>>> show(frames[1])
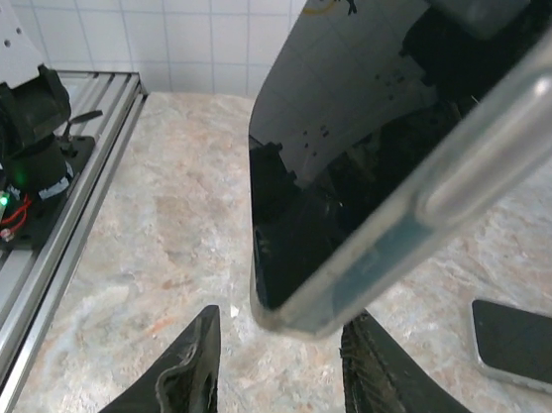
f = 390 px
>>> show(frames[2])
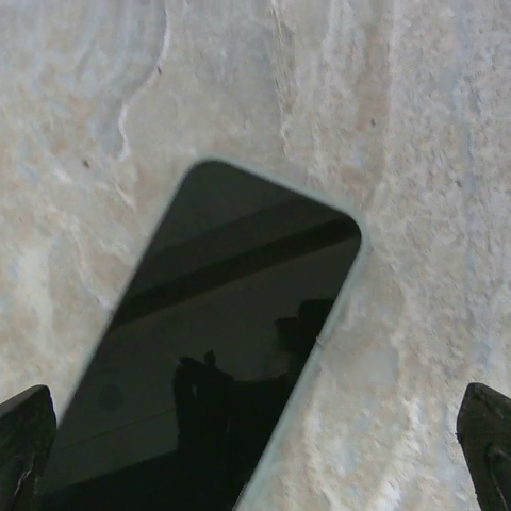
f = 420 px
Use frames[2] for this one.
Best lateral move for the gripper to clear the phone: right.
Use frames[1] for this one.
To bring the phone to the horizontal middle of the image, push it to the left.
